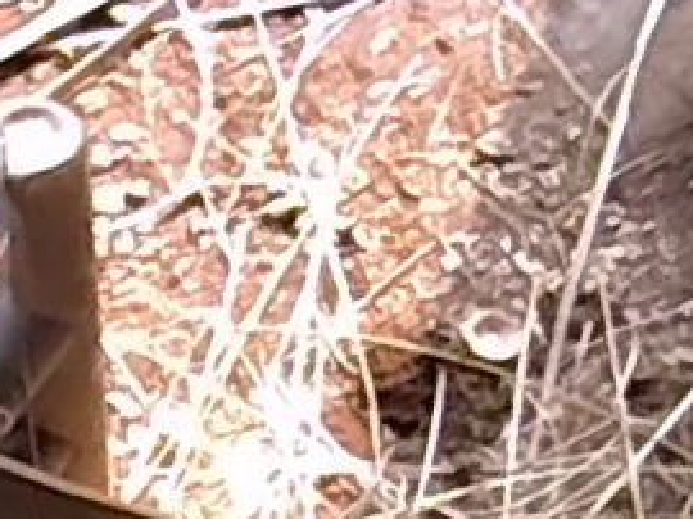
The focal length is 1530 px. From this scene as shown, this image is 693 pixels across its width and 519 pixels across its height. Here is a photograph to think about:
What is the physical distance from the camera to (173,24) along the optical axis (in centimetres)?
171.8

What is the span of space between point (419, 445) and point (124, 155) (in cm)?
44.9

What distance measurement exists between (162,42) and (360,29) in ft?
0.74

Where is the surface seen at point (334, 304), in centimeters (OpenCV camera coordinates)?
(-1.2, 4.5, 153.8)

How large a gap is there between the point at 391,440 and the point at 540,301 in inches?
8.70

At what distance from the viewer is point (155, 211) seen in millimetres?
1587

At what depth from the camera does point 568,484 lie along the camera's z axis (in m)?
1.43

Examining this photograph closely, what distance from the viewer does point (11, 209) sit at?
1.04 m

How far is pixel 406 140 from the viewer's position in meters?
1.67

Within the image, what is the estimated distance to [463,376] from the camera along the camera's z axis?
150.3cm

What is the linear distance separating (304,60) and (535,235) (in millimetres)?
329

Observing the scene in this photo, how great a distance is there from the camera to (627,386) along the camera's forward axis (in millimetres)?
1499

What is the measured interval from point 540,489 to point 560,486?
0.02m

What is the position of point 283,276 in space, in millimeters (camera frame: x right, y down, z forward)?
(-64, 17, 1548)

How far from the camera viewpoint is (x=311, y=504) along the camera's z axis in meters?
1.41

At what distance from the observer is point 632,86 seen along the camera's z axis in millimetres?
1717

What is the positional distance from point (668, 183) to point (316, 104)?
1.270 ft

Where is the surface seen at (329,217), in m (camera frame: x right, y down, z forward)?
(-0.018, -0.044, 1.604)
